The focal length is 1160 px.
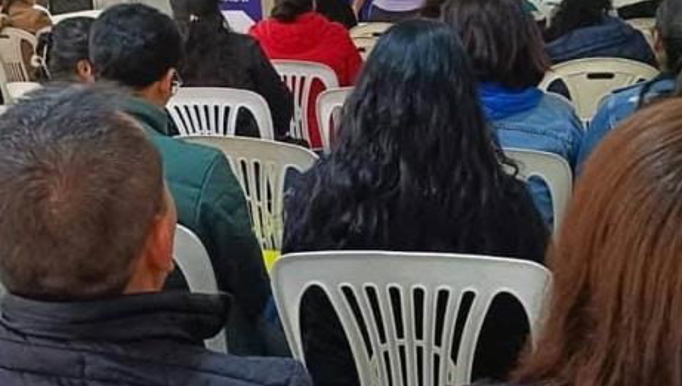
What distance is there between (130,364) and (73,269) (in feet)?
0.39

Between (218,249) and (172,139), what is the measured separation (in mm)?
233

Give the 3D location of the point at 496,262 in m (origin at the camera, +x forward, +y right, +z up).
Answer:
(1.70, 0.23, -0.10)

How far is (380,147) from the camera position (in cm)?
200

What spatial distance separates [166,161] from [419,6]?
457 centimetres

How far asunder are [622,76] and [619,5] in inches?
159

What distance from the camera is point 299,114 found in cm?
470

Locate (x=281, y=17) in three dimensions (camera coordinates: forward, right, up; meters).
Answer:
(4.89, -0.25, 0.74)

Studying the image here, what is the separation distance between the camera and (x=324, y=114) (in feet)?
11.9

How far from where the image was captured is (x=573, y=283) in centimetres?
99

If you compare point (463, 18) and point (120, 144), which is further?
point (463, 18)

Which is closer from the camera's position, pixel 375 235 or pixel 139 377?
pixel 139 377

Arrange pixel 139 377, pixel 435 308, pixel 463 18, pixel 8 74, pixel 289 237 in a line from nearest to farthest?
1. pixel 139 377
2. pixel 435 308
3. pixel 289 237
4. pixel 463 18
5. pixel 8 74

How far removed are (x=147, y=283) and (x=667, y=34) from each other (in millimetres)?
1885

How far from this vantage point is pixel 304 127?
472 centimetres

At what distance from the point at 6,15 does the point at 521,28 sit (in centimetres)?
470

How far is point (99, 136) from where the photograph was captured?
4.18 ft

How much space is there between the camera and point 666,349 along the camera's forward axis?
0.90 meters

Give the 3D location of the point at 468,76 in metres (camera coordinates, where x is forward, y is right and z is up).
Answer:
(2.06, 0.23, 0.21)

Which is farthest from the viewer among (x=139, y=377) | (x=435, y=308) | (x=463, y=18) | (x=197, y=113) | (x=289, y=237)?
(x=197, y=113)

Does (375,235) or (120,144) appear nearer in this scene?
(120,144)

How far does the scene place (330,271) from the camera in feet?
5.93

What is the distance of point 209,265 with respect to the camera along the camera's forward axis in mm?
2068
